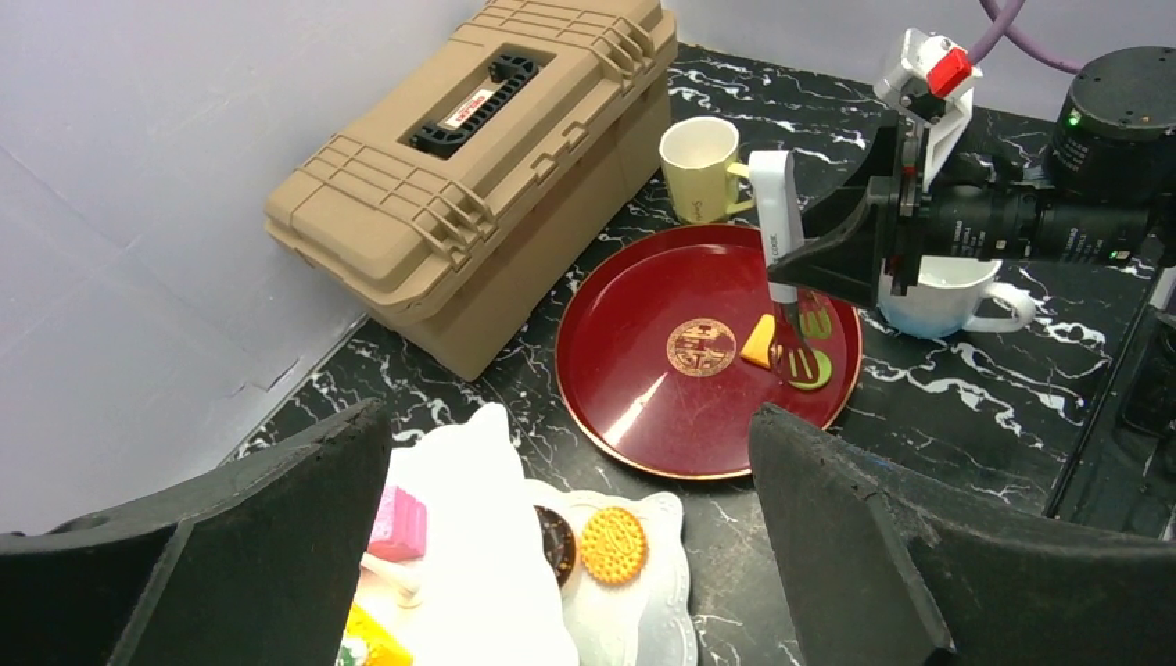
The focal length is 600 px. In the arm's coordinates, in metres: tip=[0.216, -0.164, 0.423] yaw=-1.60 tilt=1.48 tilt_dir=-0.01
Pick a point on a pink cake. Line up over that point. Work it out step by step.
Pink cake: pixel (402, 516)
Spot straight below the gripper: (684, 640)
Gap right in the image: about -0.117 m
Gap up in the image: about 0.026 m
Image right, in the arm's axes = (cos(yaw), sin(yaw)) = (cos(-1.60), sin(-1.60)) = (-0.029, -1.000)
Image up, in the arm's axes = (-sin(yaw), cos(yaw)) = (1.000, -0.029)
Move = gap right * image right + gap up * image up = -0.117 * (-0.029, -1.000) + 0.026 * (1.000, -0.029) = (0.029, 0.116) m
New position = tip + move = (0.216, -0.164) + (0.029, 0.116) = (0.245, -0.048) m
Distance to move = sqrt(0.029^2 + 0.116^2) = 0.120 m
Already lined up (within 0.02 m)? 0.120 >= 0.02, so no
